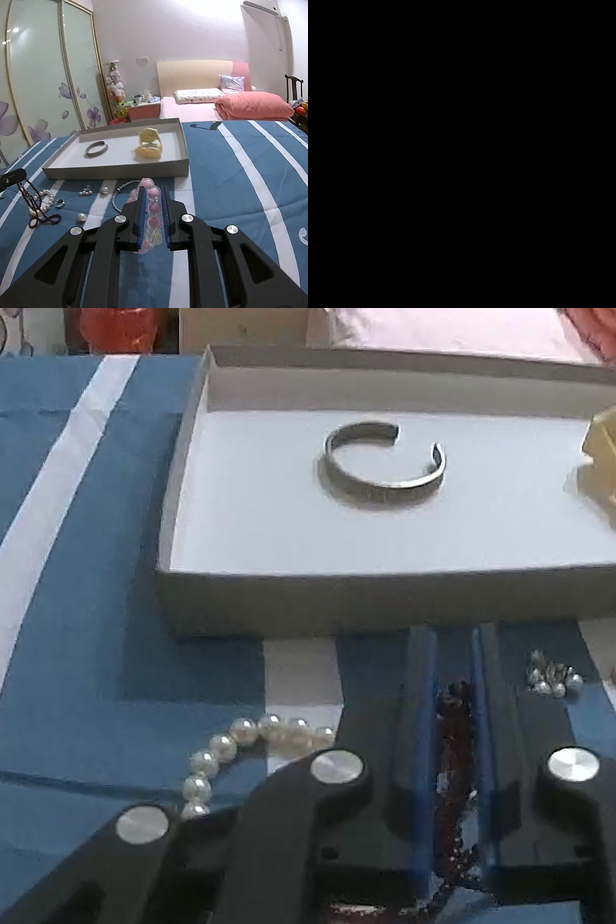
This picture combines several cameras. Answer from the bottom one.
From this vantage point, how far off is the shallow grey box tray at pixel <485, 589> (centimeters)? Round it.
~23 cm
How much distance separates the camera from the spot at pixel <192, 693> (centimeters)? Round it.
~23 cm
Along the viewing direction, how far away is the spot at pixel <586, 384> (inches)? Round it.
~15 in
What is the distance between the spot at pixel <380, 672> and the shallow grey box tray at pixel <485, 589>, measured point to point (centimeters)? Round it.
~5 cm
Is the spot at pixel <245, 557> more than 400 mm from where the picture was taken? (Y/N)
N
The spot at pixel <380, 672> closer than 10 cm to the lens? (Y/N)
N
